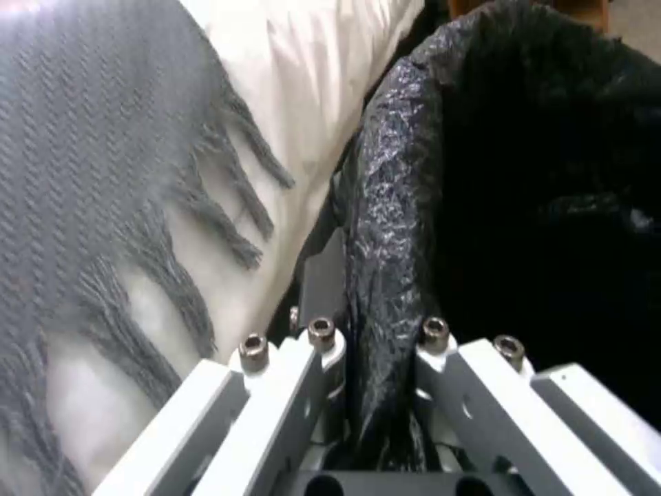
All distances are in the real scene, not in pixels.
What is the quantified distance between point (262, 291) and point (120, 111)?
0.155 meters

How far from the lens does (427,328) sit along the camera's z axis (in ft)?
0.308

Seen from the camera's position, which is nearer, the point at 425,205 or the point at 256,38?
the point at 425,205

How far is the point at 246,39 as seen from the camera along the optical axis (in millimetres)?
345

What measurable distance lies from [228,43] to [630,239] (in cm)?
33.4

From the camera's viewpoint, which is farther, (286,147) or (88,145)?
(286,147)

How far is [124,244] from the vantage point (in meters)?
0.227

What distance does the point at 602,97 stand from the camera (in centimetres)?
15.2

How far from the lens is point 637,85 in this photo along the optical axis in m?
0.149

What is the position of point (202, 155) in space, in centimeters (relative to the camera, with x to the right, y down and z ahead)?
(-11.0, -6.1, 28.5)

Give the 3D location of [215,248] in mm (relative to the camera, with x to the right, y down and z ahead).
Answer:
(-96, -2, 279)

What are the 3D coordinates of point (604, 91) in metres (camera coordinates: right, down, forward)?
(0.124, -0.055, 0.152)

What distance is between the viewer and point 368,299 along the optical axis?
0.101 metres

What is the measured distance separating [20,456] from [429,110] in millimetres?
230

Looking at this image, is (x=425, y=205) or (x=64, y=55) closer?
(x=425, y=205)

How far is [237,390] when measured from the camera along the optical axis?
8.5 centimetres

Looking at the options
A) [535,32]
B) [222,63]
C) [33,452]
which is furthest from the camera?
[222,63]

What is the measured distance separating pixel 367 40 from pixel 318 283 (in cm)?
50.7

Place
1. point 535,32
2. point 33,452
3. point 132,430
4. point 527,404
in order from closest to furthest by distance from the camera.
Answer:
point 527,404
point 535,32
point 33,452
point 132,430

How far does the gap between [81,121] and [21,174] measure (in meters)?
0.046

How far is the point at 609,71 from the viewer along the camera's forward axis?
0.491 ft

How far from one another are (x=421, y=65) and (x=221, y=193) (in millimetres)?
214

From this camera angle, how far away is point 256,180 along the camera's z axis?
329 mm
